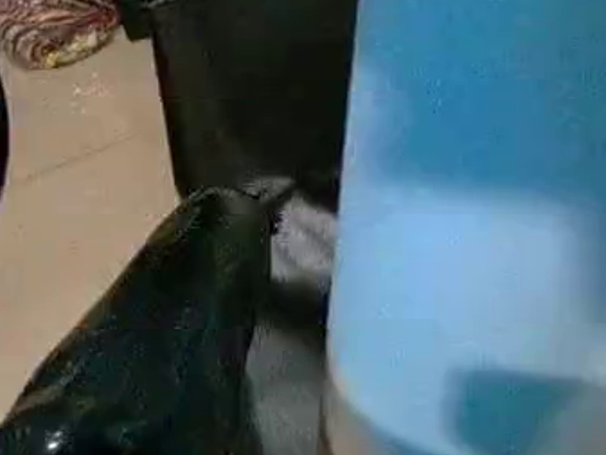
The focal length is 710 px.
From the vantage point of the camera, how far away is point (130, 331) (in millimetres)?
65

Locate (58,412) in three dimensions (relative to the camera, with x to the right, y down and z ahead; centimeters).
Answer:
(-1.8, 1.4, 5.7)

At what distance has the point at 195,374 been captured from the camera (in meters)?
0.066

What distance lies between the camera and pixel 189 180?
11.37 inches

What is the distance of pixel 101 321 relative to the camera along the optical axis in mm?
66

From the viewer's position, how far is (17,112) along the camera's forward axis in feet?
3.724

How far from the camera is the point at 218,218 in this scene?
7.9 centimetres

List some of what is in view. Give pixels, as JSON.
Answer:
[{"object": "leg", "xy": [574, 83]}]

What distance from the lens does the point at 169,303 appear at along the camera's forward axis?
6.8 centimetres

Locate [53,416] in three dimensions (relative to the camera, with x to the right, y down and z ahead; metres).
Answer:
(-0.019, 0.014, 0.057)

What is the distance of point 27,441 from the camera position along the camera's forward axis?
0.056 metres
